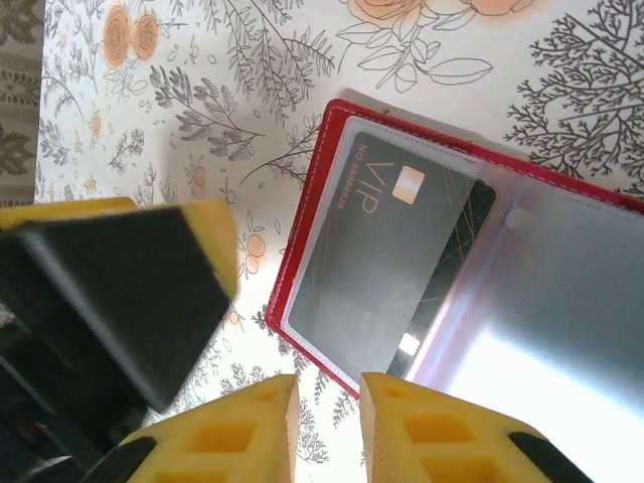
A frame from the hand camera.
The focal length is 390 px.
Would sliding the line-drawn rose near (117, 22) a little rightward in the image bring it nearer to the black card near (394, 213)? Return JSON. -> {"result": "yes"}
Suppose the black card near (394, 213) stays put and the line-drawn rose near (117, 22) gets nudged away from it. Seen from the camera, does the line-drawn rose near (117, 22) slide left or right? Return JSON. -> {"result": "left"}
